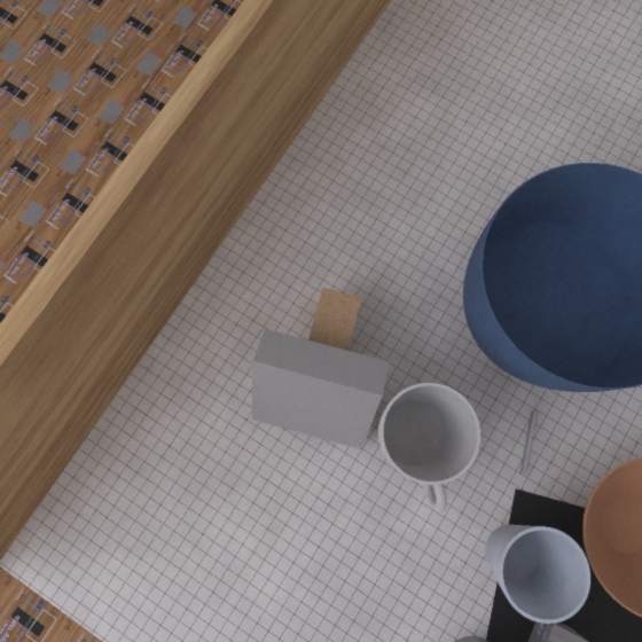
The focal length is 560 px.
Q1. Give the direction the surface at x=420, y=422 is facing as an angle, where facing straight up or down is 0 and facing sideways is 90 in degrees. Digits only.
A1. 0

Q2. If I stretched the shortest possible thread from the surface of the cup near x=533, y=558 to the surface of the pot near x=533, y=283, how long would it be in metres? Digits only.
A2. 0.13

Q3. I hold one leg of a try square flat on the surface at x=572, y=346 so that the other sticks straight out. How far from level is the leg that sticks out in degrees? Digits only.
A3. 90

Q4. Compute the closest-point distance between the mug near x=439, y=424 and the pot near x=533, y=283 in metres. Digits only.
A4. 0.06

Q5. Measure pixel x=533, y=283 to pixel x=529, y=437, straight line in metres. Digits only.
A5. 0.18

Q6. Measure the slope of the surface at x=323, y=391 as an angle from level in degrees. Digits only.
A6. 64

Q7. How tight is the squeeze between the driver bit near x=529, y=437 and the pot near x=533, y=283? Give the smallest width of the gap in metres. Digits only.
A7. 0.03

